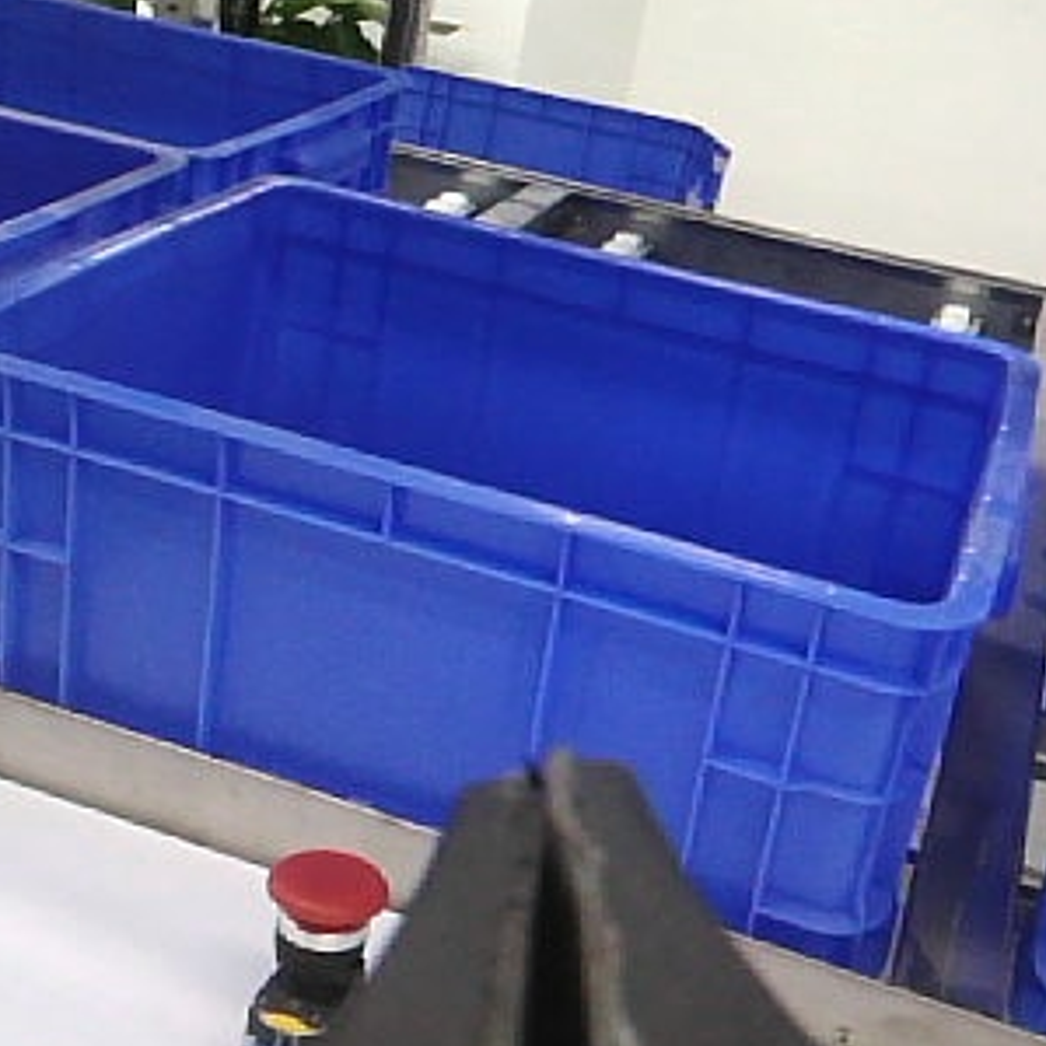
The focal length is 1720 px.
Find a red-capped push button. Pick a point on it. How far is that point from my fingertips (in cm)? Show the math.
Where the fingertips would meet: pixel (558, 905), depth: about 11.7 cm
Red-capped push button: pixel (327, 890), depth: about 54.3 cm
Ahead = object depth - fingertip depth = 54.3 - 11.7 = 42.6 cm
Right of the fingertips: about -6.2 cm
Down from the fingertips: about 11.2 cm
Straight-line distance = sqrt(ahead^2 + right^2 + down^2) = sqrt(42.6^2 + (-6.2)^2 + 11.2^2) = 44.5 cm
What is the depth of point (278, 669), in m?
0.68
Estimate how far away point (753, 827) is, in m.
0.63
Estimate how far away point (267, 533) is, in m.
0.66
